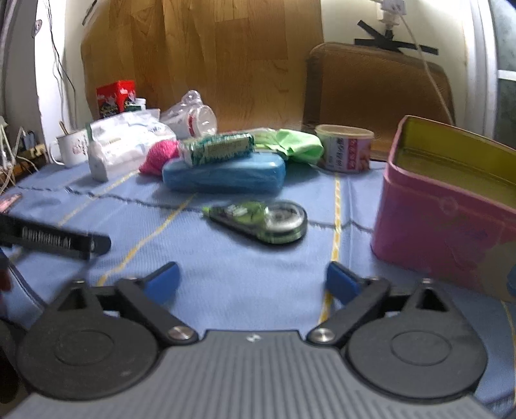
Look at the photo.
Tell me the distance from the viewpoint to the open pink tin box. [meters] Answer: 0.110
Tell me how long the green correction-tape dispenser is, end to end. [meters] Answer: 0.074
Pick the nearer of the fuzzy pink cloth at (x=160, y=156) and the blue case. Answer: blue case
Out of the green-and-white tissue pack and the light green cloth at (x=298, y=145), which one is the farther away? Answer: light green cloth
